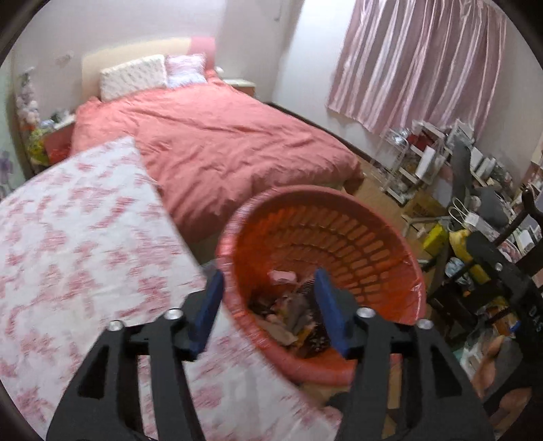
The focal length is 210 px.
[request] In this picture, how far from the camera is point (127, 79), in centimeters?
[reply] Somewhere near 122.0 centimeters.
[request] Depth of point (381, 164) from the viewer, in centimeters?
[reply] I'd estimate 204.6 centimeters.
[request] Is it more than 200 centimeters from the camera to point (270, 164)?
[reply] no
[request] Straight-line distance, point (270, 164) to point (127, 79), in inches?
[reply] Close to 68.4 inches.
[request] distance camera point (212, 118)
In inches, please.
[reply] 43.1 inches from the camera.
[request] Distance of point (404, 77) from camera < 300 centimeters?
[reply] yes
